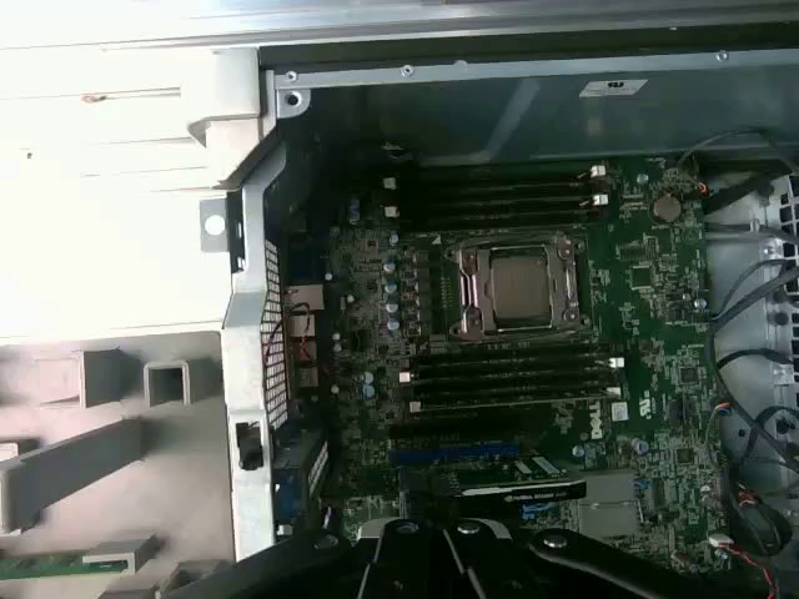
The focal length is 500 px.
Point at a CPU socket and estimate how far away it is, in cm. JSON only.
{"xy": [517, 281], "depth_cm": 35.3}
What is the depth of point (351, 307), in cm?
35.5
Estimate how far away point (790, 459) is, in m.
0.354
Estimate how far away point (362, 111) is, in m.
0.266
